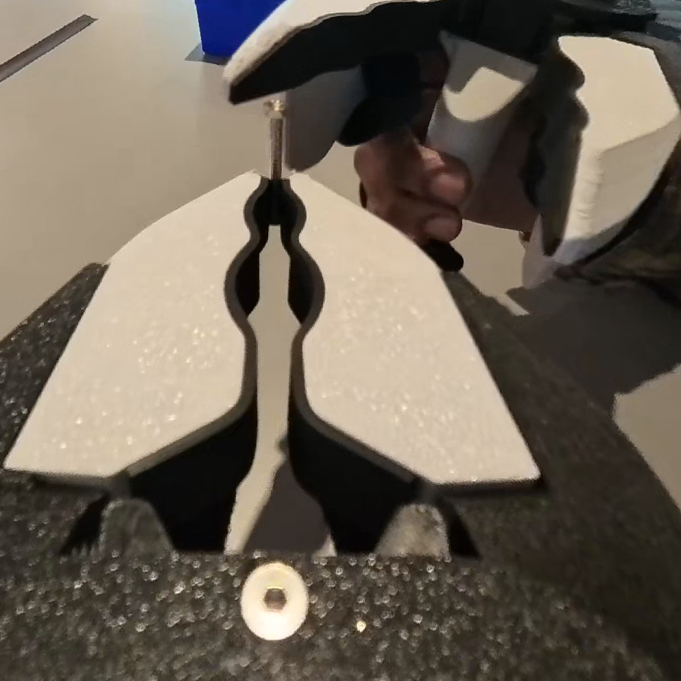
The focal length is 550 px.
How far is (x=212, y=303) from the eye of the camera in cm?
8.6

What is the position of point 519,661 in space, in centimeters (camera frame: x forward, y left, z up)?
(5.5, -1.4, -2.5)

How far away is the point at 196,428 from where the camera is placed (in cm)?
7.1

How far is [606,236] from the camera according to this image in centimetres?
10.7

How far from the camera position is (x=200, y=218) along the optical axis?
0.102m

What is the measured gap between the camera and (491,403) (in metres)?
0.079

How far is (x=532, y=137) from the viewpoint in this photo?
8.12 inches

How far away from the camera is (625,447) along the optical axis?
7.6 centimetres

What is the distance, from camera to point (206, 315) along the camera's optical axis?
3.31 inches

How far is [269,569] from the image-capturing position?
0.188 ft

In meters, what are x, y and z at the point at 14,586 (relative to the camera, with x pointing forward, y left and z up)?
(0.053, 0.030, -0.021)
